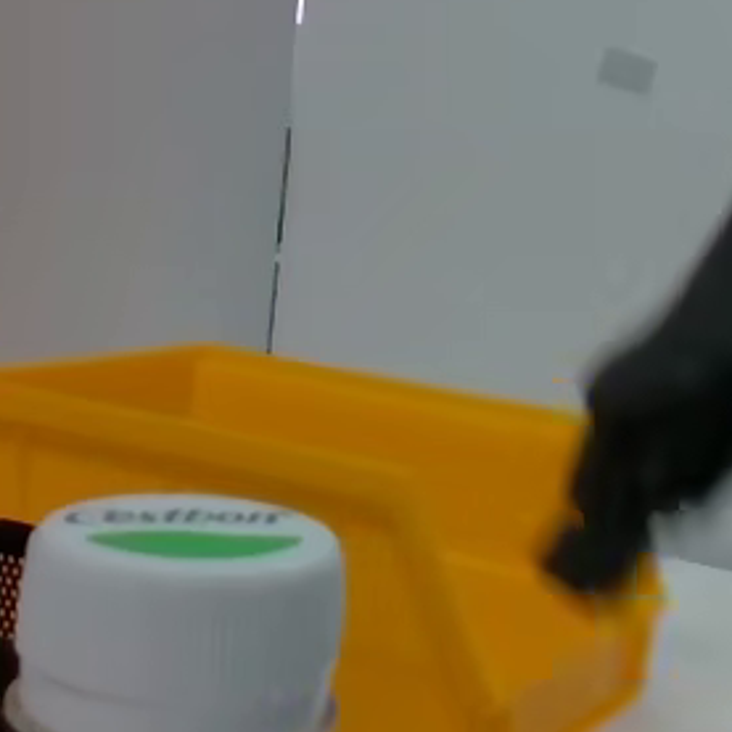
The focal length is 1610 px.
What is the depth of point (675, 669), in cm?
69.0
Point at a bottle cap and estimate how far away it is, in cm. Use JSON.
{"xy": [178, 617], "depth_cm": 14.8}
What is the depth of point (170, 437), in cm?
50.2
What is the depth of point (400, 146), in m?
0.915
